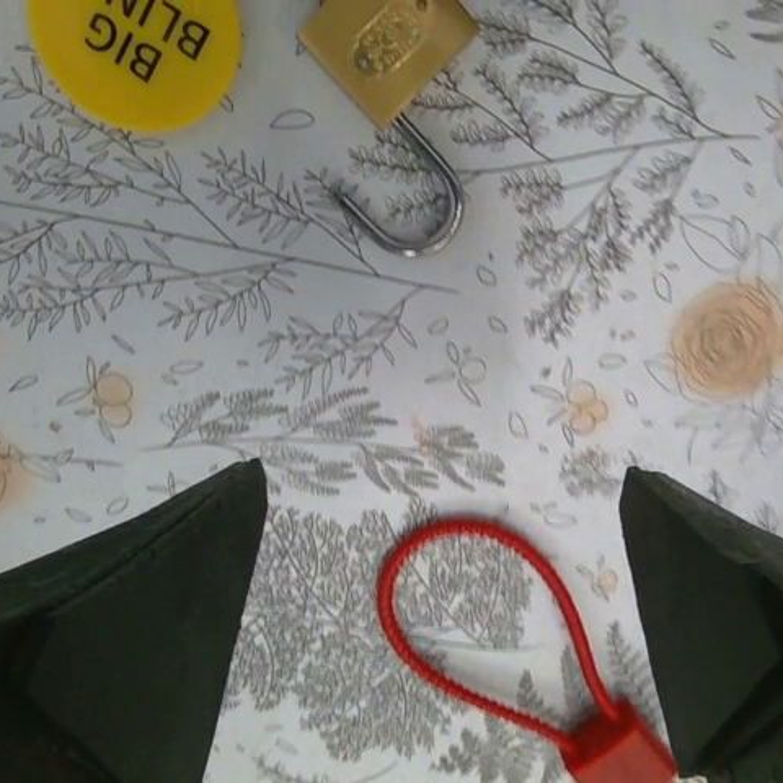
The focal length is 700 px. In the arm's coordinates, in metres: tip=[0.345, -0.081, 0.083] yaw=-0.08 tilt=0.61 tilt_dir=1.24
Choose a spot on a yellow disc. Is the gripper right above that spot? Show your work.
Yellow disc: pixel (141, 56)
Going straight down, the gripper lands at: (406, 393)
Error right in the picture ≈ -0.067 m
Error up in the picture ≈ 0.093 m
Picture right, in the arm's axes = (cos(yaw), sin(yaw)) = (cos(-0.08), sin(-0.08)) = (0.997, -0.080)
Picture up, in the arm's axes = (-sin(yaw), cos(yaw)) = (0.080, 0.997)
Move = error right * picture right + error up * picture up = -0.067 * (0.997, -0.080) + 0.093 * (0.080, 0.997) = (-0.059, 0.098) m
Target = tip + move = (0.345, -0.081) + (-0.059, 0.098) = (0.286, 0.017) m
Distance to move = sqrt((-0.059)^2 + 0.098^2) = 0.114 m
Lined up (within 0.02 m)? 0.114 >= 0.02, so no
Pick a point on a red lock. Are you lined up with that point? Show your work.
Red lock: pixel (615, 751)
Going straight down, the gripper lands at: (406, 393)
Error right in the picture ≈ 0.073 m
Error up in the picture ≈ -0.134 m
Picture right, in the arm's axes = (cos(yaw), sin(yaw)) = (cos(-0.08), sin(-0.08)) = (0.997, -0.080)
Picture up, in the arm's axes = (-sin(yaw), cos(yaw)) = (0.080, 0.997)
Move = error right * picture right + error up * picture up = 0.073 * (0.997, -0.080) + (-0.134) * (0.080, 0.997) = (0.062, -0.139) m
Target = tip + move = (0.345, -0.081) + (0.062, -0.139) = (0.407, -0.220) m
Distance to move = sqrt(0.062^2 + (-0.139)^2) = 0.152 m
Lined up (within 0.02 m)? 0.152 >= 0.02, so no
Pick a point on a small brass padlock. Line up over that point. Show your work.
Small brass padlock: pixel (385, 41)
Going straight down, the gripper lands at: (406, 393)
Error right in the picture ≈ -0.006 m
Error up in the picture ≈ 0.097 m
Picture right, in the arm's axes = (cos(yaw), sin(yaw)) = (cos(-0.08), sin(-0.08)) = (0.997, -0.080)
Picture up, in the arm's axes = (-sin(yaw), cos(yaw)) = (0.080, 0.997)
Move = error right * picture right + error up * picture up = -0.006 * (0.997, -0.080) + 0.097 * (0.080, 0.997) = (0.002, 0.097) m
Target = tip + move = (0.345, -0.081) + (0.002, 0.097) = (0.347, 0.016) m
Distance to move = sqrt(0.002^2 + 0.097^2) = 0.097 m
Already lined up (within 0.02 m)? 0.097 >= 0.02, so no
